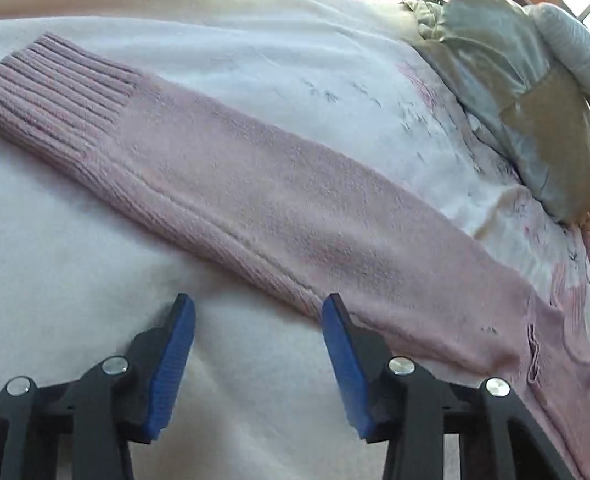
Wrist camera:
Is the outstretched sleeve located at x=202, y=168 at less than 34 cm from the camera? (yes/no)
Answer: yes
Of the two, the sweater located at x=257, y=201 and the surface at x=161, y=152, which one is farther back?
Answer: sweater located at x=257, y=201
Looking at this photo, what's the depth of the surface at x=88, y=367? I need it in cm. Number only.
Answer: 9.1
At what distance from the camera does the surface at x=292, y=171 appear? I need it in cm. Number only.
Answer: 20.5
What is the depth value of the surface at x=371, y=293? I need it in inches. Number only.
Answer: 7.9
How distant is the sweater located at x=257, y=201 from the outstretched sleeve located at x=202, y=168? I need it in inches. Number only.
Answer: 1.3
